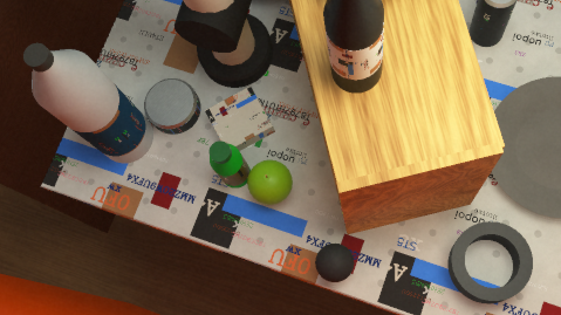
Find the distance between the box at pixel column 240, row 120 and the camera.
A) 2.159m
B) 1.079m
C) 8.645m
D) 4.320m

B) 1.079m

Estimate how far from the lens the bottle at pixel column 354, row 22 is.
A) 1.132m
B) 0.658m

B) 0.658m

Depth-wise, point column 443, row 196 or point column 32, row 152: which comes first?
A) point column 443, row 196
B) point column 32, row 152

A) point column 443, row 196

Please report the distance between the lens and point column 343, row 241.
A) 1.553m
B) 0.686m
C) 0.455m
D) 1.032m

D) 1.032m

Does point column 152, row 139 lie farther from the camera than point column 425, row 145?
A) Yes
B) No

A) Yes

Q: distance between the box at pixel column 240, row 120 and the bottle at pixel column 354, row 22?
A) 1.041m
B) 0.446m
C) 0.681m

B) 0.446m

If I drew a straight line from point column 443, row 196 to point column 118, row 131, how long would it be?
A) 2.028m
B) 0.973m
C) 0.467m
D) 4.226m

C) 0.467m

